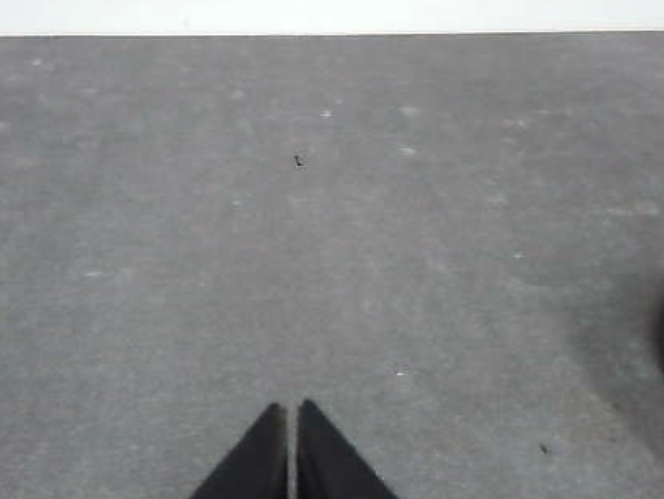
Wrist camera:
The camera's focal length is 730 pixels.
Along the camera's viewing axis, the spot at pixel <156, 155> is 0.476 m out.
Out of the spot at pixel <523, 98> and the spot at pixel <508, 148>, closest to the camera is the spot at pixel <508, 148>.
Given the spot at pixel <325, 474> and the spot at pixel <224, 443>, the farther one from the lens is the spot at pixel <224, 443>.
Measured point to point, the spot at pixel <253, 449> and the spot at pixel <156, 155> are 0.398 m apart.
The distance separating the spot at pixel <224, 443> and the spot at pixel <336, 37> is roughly 0.515 m.
